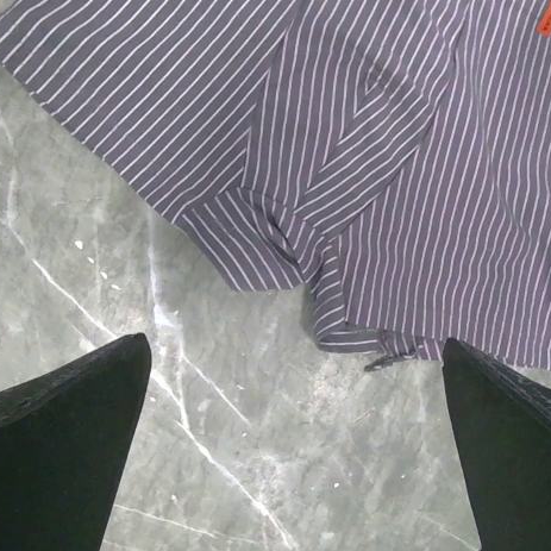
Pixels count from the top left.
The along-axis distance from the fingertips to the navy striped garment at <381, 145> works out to 6.9 inches.
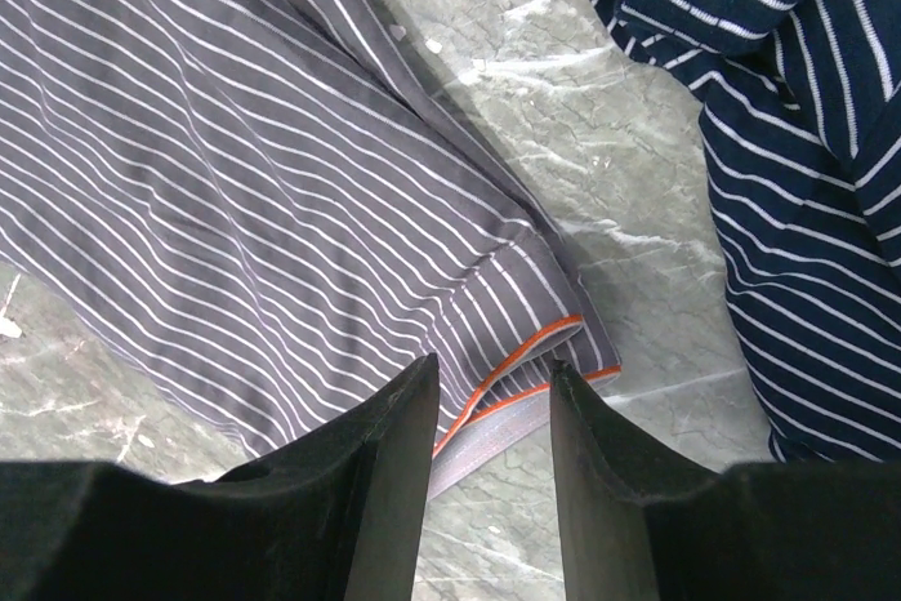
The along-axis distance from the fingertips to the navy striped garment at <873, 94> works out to 0.4 inches.
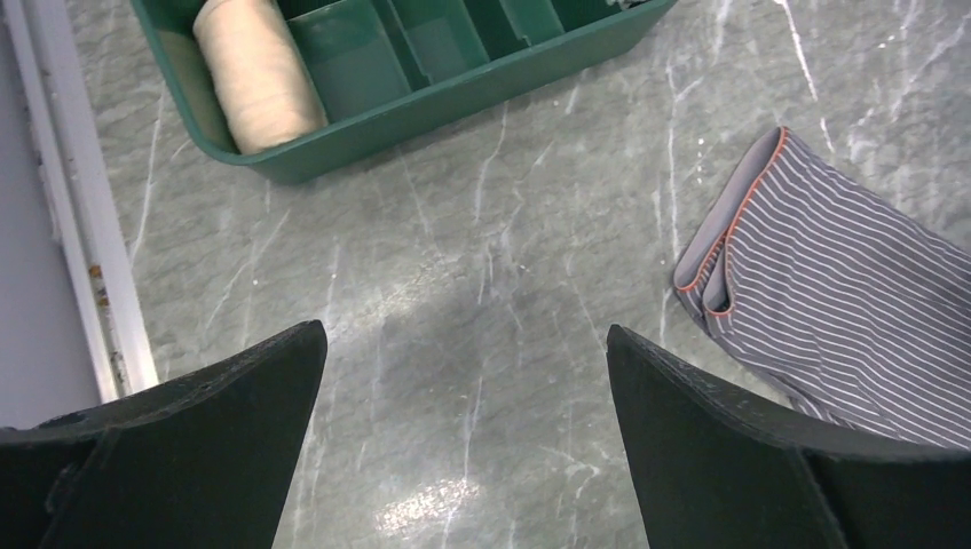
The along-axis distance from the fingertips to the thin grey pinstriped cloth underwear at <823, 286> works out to 5.8 inches.
